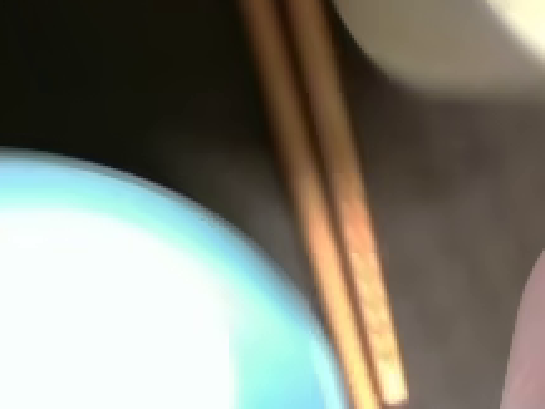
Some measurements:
The direct distance between the surface at <362, 342> and the surface at <307, 254> works out to 2.8 cm.
The surface at <433, 312> lies at roughly 22.1 cm from the camera.
From the lens, the surface at <174, 31> is about 20.3 cm away.
The camera sees the surface at <307, 254> at a depth of 21.2 cm.
Looking through the camera, the surface at <307, 94> is about 21.0 cm away.
The estimated depth of the surface at <362, 342> from the camera is 21.6 cm.
